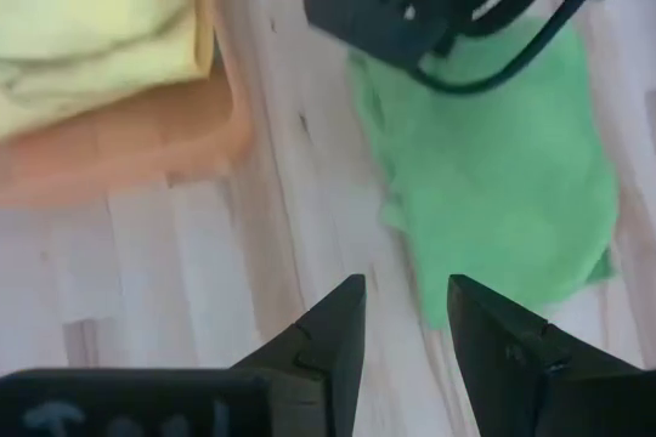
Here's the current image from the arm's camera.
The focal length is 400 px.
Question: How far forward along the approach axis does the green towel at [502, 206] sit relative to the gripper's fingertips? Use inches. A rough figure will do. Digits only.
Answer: 7

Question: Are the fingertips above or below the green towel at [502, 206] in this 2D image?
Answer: Below.

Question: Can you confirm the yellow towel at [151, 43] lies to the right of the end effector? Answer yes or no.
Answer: No.

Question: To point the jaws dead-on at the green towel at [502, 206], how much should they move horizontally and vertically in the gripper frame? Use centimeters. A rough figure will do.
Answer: 8 right / 3 down

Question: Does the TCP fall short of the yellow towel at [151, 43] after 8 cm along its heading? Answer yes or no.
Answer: Yes.

